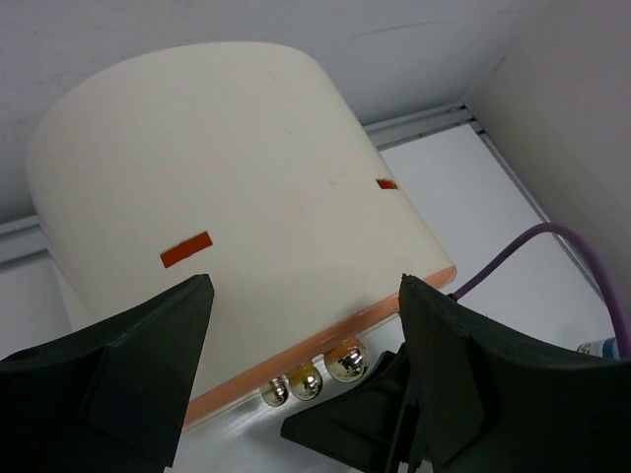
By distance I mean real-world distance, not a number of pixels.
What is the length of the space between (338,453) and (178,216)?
21.2 centimetres

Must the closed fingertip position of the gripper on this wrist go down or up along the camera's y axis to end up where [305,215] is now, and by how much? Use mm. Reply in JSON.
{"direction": "up", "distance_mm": 28}

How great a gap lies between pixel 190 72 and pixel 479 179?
53.4cm

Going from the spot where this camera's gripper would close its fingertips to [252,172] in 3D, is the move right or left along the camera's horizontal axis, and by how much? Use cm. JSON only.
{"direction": "left", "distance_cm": 2.4}

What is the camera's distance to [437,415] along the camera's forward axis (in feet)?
0.339

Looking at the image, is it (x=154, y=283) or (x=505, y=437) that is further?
(x=154, y=283)

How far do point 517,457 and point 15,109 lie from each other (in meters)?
0.388

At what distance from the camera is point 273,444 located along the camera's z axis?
14.06 inches

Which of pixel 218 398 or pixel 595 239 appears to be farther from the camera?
pixel 595 239

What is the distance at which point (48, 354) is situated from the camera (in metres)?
0.074

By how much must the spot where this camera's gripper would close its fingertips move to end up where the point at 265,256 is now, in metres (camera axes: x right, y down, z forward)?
(-0.016, -0.010, 0.013)

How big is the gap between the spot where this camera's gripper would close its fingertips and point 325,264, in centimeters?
2.1

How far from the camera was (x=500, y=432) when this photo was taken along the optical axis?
0.068m

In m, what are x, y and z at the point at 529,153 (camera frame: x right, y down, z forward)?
(0.385, -0.153, 0.700)

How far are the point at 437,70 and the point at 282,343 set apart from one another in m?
0.567

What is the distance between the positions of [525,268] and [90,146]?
57.0 centimetres

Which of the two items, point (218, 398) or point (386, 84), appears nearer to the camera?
point (218, 398)

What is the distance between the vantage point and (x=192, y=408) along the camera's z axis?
0.487 feet

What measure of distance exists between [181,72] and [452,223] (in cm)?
45.1

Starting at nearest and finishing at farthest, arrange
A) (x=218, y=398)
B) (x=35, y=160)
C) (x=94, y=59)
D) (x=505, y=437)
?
(x=505, y=437) → (x=218, y=398) → (x=35, y=160) → (x=94, y=59)

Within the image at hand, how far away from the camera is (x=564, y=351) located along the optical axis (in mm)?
77

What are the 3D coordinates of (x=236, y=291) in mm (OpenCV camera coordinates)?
(-34, 22, 156)

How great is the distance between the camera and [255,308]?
0.154 m

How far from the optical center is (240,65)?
204mm

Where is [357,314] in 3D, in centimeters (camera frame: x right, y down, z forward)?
(1.6, 3.3, 16.2)

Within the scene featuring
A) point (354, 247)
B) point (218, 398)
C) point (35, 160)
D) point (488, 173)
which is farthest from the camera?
point (488, 173)

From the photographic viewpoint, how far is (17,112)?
30.4 centimetres
